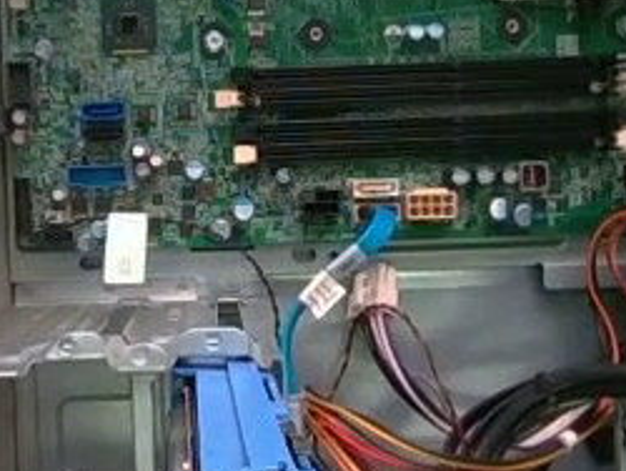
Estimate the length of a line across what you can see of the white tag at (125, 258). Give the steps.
Physical size ≈ 2.4 cm
Endpoints: (125, 214), (125, 284)
Size in pixels = 284 - 214 = 70 px
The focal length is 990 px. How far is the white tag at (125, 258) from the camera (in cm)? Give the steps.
Depth = focal length × physical size / size in pixels = 990 × 2.4 / 70 = 33.9 cm
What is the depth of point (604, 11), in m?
0.375
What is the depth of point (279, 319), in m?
0.389
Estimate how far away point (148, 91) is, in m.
0.381
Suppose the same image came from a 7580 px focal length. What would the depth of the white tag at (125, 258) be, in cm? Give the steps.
Depth = focal length × physical size / size in pixels = 7580 × 2.4 / 70 = 259.9 cm
